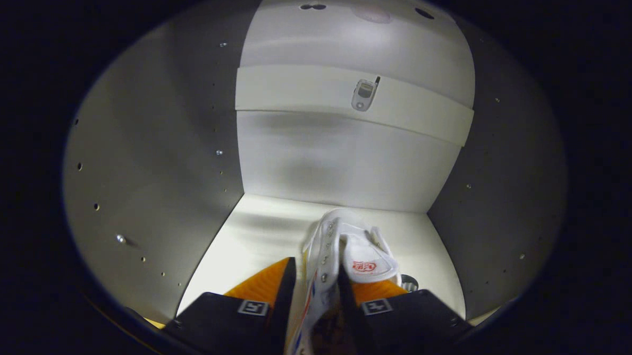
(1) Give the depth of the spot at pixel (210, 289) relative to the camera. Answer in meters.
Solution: around 0.119 m
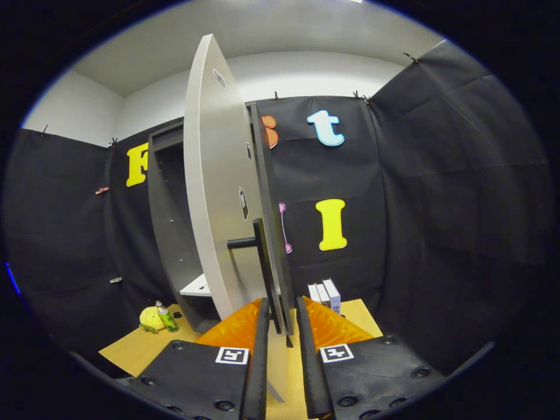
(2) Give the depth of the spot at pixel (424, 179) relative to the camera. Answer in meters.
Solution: around 0.676 m
